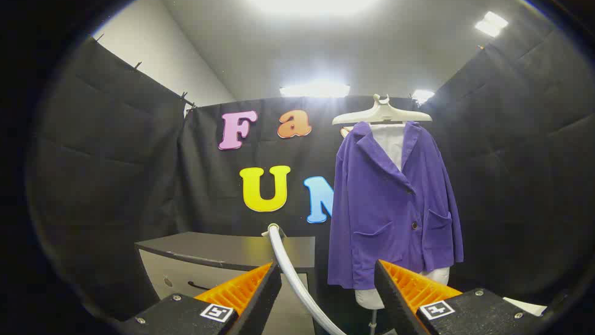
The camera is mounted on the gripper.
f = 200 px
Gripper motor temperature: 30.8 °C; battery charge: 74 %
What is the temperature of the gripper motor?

The gripper motor is at 30.8 °C.

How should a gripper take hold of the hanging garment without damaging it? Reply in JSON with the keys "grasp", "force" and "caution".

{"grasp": "pinch the fabric near a shoulder or lift by the hanger", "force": "gentle", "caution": "avoid pulling on the button or knocking over the stand"}

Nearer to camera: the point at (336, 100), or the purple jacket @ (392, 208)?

I'd say the purple jacket @ (392, 208).

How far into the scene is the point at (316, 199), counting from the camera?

About 105.2 centimeters from the camera.

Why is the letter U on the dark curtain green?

It isn't green; the U is yellow.

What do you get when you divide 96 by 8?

12

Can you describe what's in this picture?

A gripper with orange fingers faces a jacket on a stand beside a low cabinet, with colourful letters on black curtains behind them.

